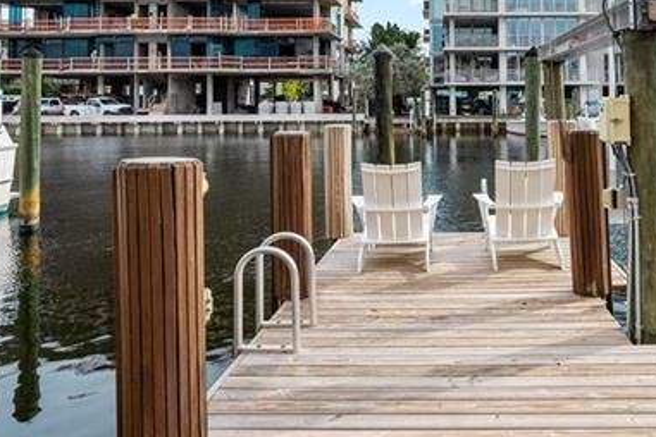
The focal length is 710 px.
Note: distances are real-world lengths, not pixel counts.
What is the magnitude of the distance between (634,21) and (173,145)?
36021 mm

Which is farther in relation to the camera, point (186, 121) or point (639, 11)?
point (186, 121)

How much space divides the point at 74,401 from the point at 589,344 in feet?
13.4

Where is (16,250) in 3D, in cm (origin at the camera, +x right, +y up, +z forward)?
(-492, -43, 1257)

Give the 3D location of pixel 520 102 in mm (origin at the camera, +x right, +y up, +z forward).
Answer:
(14554, 8738, 51378)

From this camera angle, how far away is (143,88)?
162ft

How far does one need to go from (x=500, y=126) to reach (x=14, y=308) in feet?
131

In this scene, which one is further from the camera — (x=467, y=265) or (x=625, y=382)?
(x=467, y=265)

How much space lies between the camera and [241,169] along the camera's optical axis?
2487 cm

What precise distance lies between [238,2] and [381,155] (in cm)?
4218

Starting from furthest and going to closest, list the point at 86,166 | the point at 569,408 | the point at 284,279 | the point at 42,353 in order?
the point at 86,166 > the point at 42,353 > the point at 284,279 > the point at 569,408

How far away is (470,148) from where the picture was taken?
36378mm

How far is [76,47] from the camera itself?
50.2 meters

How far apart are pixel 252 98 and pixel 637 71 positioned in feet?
160

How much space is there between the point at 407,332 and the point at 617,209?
5.40 ft

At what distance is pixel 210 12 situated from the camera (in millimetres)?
48018

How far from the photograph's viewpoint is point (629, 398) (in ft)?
11.6

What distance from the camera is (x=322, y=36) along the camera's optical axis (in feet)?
157

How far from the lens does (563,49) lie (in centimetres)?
810

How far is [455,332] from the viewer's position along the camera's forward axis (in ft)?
15.9

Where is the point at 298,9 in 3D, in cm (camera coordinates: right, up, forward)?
(-203, 1473, 4920)

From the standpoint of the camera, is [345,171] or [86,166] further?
[86,166]

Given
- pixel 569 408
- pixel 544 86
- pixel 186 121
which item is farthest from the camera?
pixel 186 121
